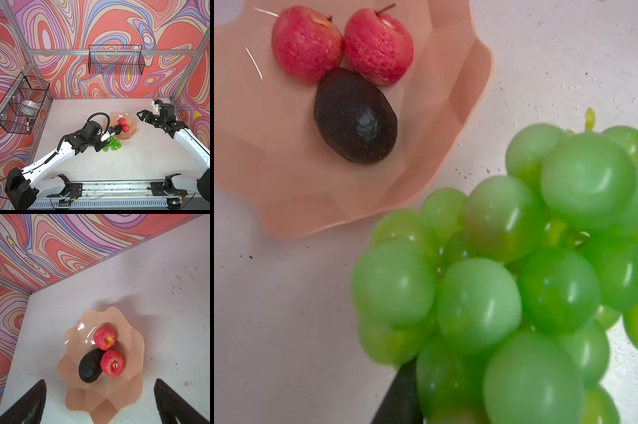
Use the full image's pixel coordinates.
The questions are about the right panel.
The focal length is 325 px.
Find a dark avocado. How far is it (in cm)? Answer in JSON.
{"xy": [356, 123], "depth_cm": 24.2}
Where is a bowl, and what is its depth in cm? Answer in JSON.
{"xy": [238, 158], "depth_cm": 26.1}
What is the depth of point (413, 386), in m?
0.077
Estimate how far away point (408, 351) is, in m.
0.083
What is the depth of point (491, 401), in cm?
6.2
